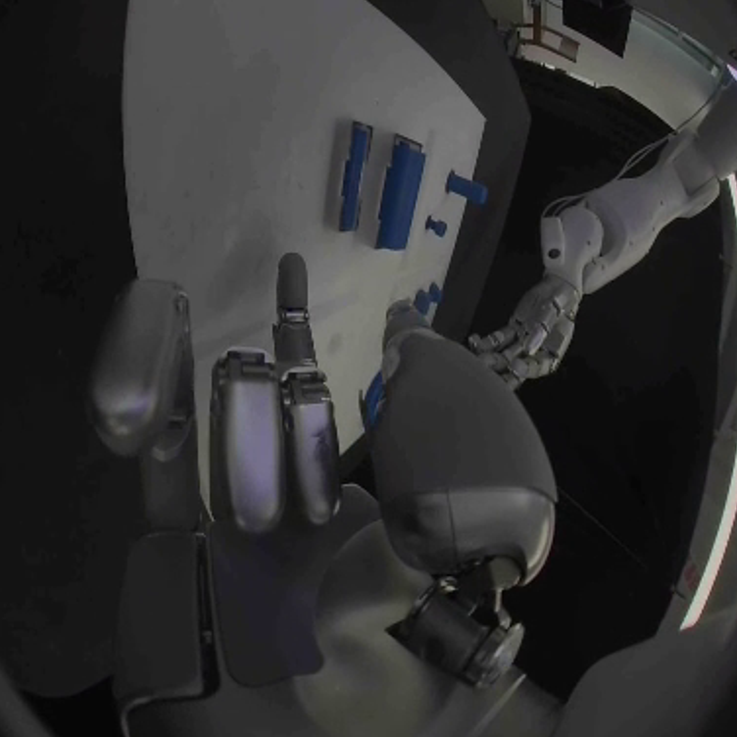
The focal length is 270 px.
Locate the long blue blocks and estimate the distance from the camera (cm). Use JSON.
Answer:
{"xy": [400, 196], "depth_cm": 16.6}

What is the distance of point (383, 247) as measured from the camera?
0.190m

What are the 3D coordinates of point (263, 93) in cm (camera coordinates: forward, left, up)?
(8.8, 4.6, 10.1)

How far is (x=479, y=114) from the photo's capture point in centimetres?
26.3

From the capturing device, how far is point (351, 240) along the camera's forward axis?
7.31 inches

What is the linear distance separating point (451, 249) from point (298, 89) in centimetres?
31.4

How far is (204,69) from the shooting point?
0.064m

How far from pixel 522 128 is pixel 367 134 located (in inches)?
23.23

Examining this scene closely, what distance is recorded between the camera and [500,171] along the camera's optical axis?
434mm

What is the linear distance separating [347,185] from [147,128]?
11.1cm

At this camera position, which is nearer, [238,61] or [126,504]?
[238,61]

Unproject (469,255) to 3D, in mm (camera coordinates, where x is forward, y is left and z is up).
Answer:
(468, -196, 168)

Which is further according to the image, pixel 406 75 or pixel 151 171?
pixel 406 75

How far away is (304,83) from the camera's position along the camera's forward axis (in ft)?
0.327

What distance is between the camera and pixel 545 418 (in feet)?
2.529

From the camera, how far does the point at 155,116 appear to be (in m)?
0.060

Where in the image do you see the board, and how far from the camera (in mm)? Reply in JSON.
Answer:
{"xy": [249, 85], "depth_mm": 81}

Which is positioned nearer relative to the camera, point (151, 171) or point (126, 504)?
point (151, 171)

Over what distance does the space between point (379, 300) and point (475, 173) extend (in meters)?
0.238
